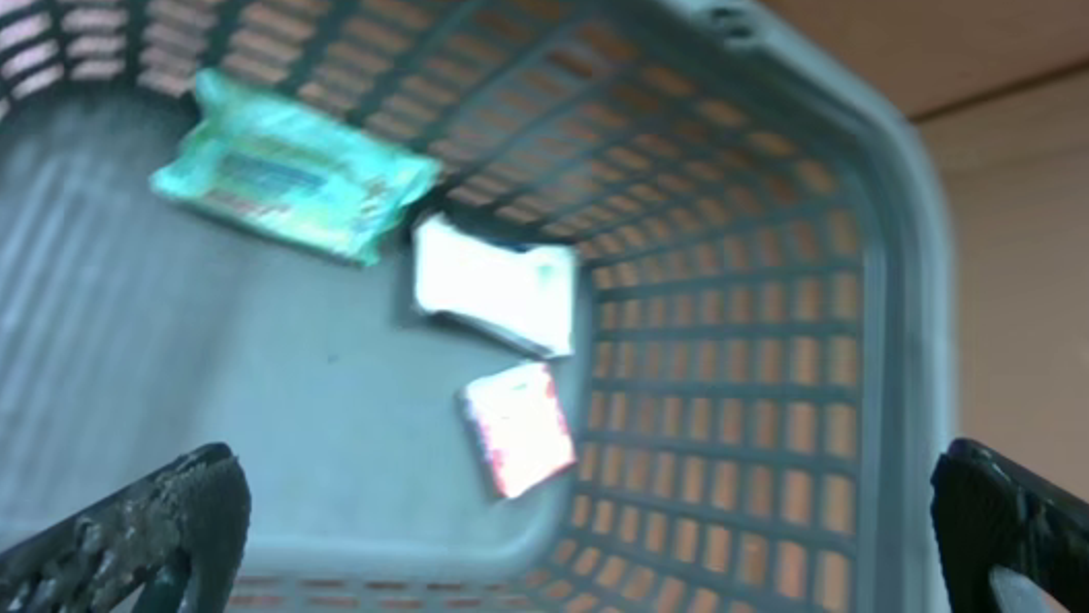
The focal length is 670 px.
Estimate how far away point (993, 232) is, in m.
0.62
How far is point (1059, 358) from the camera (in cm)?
55.1
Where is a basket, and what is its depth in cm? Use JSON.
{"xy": [438, 1], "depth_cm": 26.2}
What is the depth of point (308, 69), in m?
0.32
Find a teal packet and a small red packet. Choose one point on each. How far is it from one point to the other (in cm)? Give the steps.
Teal packet: pixel (273, 168), depth: about 34.5 cm
Small red packet: pixel (512, 403), depth: about 42.9 cm
Offset in the image plane: about 18.1 cm
Depth offset = 42.9 - 34.5 = 8.4 cm
Distance = sqrt(offset in the image plane^2 + depth offset^2) = sqrt(18.1^2 + 8.4^2) = 20.0 cm
